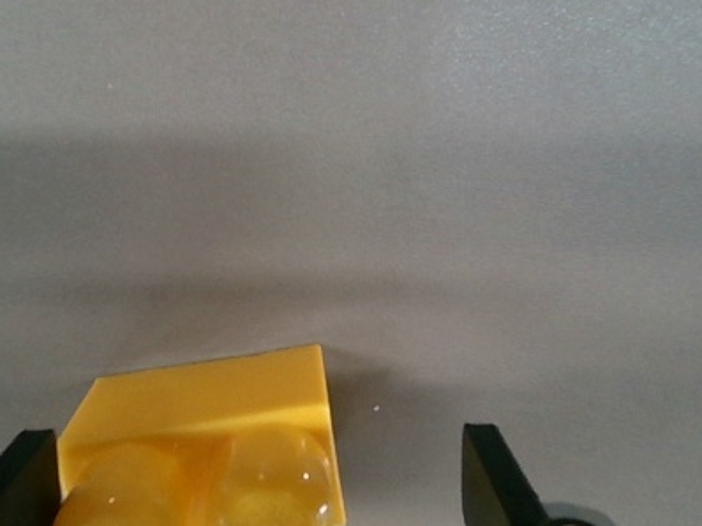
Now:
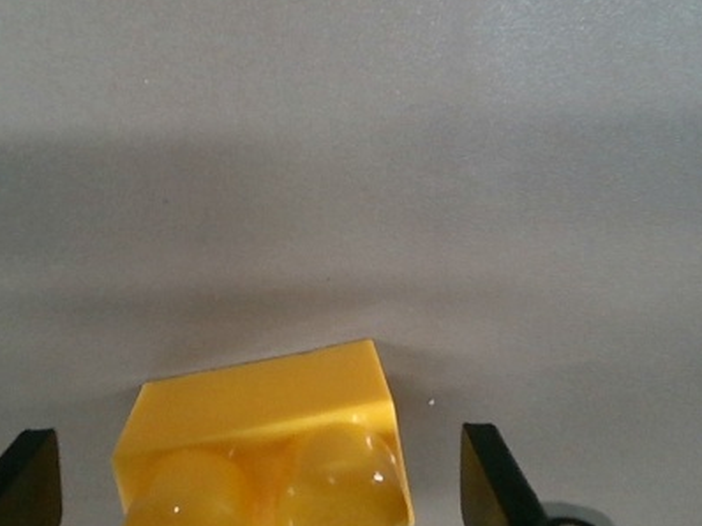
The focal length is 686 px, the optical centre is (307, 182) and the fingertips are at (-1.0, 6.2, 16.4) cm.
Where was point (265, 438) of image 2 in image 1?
[205, 434]
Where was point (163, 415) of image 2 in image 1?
[110, 409]
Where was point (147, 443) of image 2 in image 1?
[92, 435]
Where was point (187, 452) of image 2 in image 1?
[130, 445]
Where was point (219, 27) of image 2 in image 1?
[182, 37]
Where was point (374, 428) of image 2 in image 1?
[310, 430]
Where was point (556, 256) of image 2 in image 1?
[502, 271]
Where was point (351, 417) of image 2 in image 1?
[289, 418]
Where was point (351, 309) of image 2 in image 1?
[303, 315]
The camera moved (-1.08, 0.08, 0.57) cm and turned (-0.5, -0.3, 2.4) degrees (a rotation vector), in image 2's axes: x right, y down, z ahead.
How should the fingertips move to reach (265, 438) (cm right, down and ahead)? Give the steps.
Same point in image 1: (205, 434)
Lens distortion: small
Corrected for the turn = (205, 434) rotated by (0.5, 0.3, -2.4) degrees = (219, 431)
Disparity in x = 219 - 265 = -46 px
Pixels from centre = 219 - 307 = -88 px
Depth = (focal length · move right - pixels from centre · move ahead) / disparity = (686 · (-1.08) - (-88) · 0.57) / (-46) = (-740.88 - (-50.16)) / (-46) = -690.72 / (-46) = 15.0 cm
Right of the camera = (x - centre x) · depth / focal length = (265 - 307) · 15.0 / 686 = -0.9 cm
Down from the camera = (y - centre y) · depth / focal length = (438 - 182) · 15.0 / 686 = 5.6 cm
Offset = (right, down, depth) - fingertips = (-0.9, 5.6, 15.0) - (-1.0, 6.2, 16.4) = (0.1, -0.6, -1.4) cm
Would closing now pinch that exact spot? yes
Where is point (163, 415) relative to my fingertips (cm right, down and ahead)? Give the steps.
Same point in image 1: (110, 409)
Lens distortion: small
Corrected for the turn = (110, 409) rotated by (0.5, 0.3, -2.4) degrees = (124, 410)
Disparity in x = 124 - 163 = -39 px
Pixels from centre = 124 - 307 = -183 px
Depth = (focal length · move right - pixels from centre · move ahead) / disparity = (686 · (-1.08) - (-183) · 0.57) / (-39) = (-740.88 - (-104.31)) / (-39) = -636.57 / (-39) = 16.3 cm
Right of the camera = (x - centre x) · depth / focal length = (163 - 307) · 16.3 / 686 = -3.4 cm
Down from the camera = (y - centre y) · depth / focal length = (415 - 182) · 16.3 / 686 = 5.5 cm
Offset = (right, down, depth) - fingertips = (-3.4, 5.5, 16.3) - (-1.0, 6.2, 16.4) = (-2.4, -0.7, -0.1) cm
Would closing now pinch that exact spot? maybe
